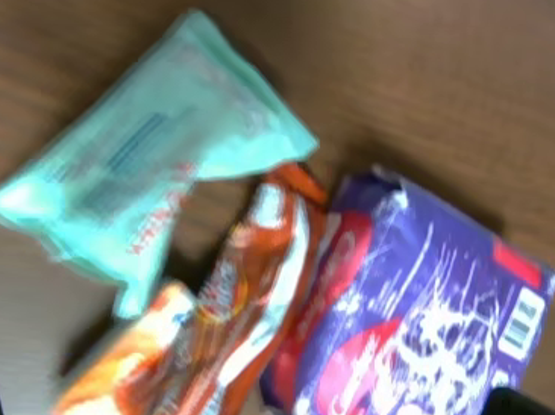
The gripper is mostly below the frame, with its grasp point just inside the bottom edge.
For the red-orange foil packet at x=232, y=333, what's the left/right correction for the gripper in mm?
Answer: left 2mm
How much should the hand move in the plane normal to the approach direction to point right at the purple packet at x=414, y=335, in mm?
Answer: right 80mm, down 65mm
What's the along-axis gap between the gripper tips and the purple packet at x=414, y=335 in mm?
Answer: 110mm
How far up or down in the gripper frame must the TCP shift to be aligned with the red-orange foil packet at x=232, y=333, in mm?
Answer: down 57mm
